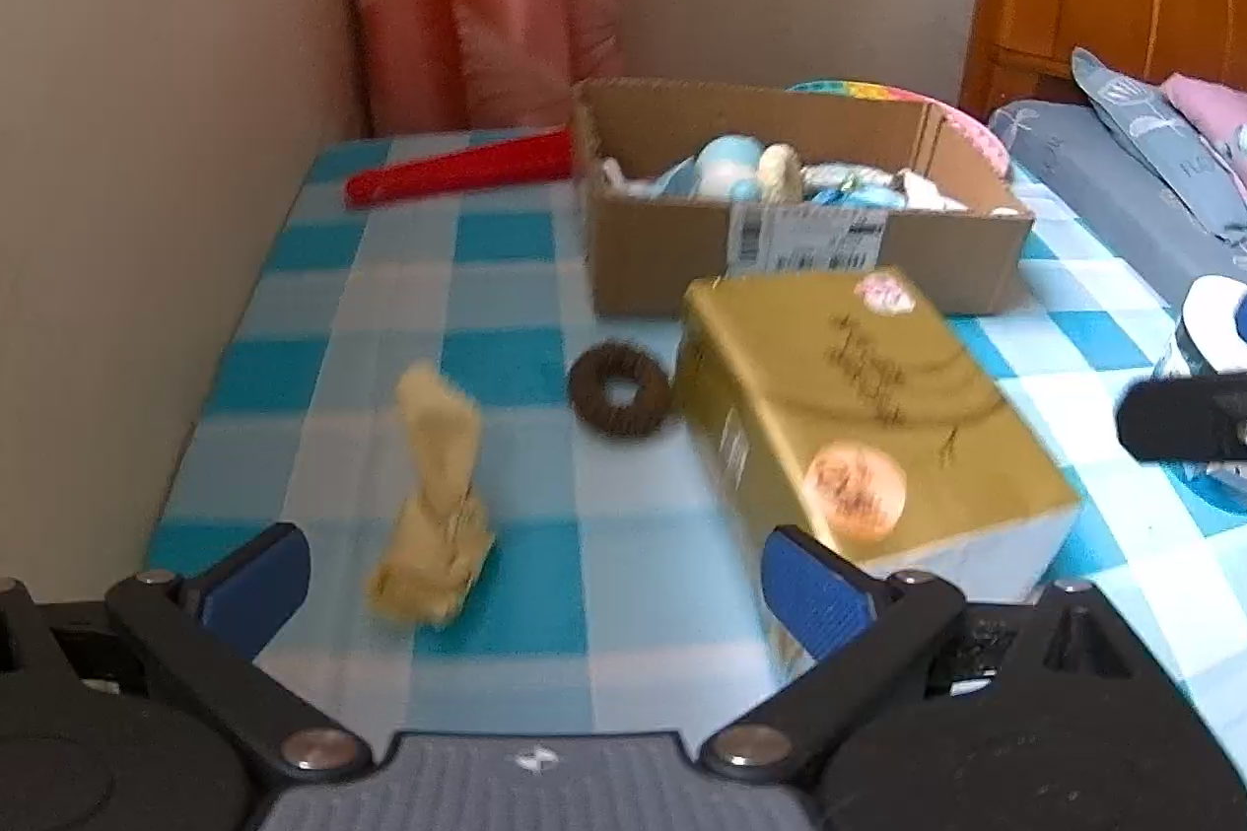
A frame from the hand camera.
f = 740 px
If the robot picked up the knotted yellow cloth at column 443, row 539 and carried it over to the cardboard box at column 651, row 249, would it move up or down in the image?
Up
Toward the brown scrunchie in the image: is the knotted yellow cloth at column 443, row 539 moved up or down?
Up
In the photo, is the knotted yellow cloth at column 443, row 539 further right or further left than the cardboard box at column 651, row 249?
Left
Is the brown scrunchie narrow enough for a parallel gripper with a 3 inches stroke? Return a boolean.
True
